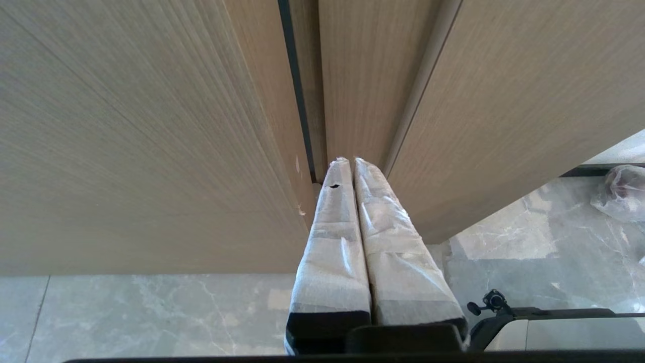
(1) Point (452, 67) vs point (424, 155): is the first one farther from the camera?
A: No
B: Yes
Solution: A: No
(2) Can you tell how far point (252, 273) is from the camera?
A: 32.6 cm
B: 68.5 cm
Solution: B: 68.5 cm
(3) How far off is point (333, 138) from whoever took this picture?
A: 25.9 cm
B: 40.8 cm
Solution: A: 25.9 cm
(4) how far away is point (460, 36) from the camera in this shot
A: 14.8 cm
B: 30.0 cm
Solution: A: 14.8 cm
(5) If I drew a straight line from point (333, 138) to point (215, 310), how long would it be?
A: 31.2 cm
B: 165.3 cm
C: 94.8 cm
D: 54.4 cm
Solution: D: 54.4 cm
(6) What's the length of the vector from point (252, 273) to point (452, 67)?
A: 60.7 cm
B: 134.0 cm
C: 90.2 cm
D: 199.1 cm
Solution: A: 60.7 cm
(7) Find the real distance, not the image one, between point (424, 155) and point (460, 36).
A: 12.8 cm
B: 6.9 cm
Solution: A: 12.8 cm
